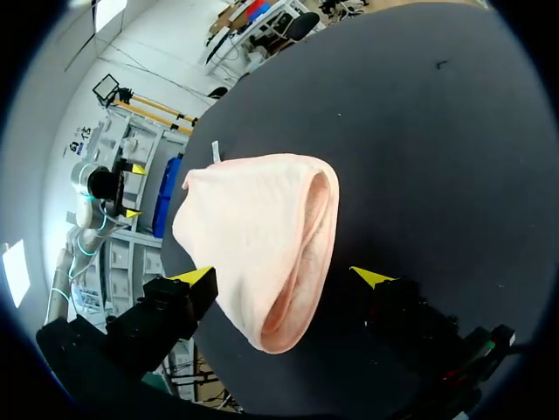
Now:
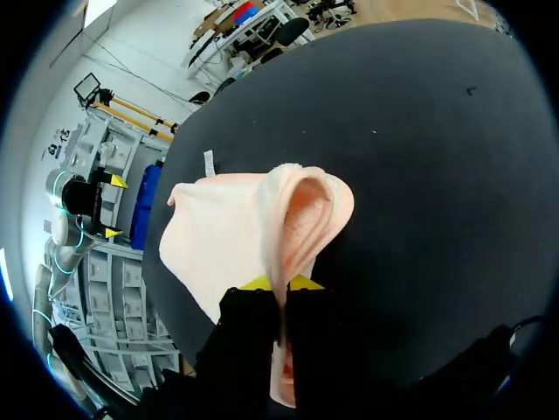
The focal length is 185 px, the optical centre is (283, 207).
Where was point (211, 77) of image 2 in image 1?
[230, 72]
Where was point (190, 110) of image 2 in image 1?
[209, 105]
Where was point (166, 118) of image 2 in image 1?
[187, 113]
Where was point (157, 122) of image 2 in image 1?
[178, 117]
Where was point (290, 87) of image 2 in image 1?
[286, 82]
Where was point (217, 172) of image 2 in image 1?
[222, 159]
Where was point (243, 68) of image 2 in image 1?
[260, 63]
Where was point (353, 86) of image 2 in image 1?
[334, 76]
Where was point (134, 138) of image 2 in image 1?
[155, 133]
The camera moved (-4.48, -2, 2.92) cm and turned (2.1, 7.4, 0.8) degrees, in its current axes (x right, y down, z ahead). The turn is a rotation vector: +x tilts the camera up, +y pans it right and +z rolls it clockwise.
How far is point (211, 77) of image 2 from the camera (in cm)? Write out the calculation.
Match in image 1: (230, 72)
Lens distortion: too large to triangulate
Estimated depth ~ 188.4 cm
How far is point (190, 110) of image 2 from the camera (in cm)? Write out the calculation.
Match in image 1: (209, 105)
Lens distortion: too large to triangulate
Estimated depth ~ 184.9 cm
